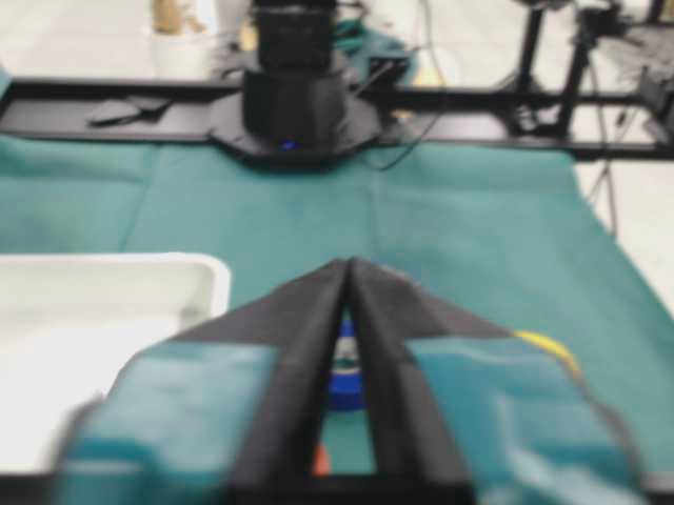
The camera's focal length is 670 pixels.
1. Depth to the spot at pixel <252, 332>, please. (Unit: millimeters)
Roughly 106 mm.
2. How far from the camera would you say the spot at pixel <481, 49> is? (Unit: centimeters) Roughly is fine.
Roughly 322 cm.
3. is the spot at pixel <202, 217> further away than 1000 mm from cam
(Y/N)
N.
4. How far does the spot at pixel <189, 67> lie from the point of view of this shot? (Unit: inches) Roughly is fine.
Roughly 102 in.
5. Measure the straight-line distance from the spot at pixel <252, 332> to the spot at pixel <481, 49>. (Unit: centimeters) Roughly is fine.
Roughly 334 cm.
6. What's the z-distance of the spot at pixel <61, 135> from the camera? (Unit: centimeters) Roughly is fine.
Roughly 80 cm.
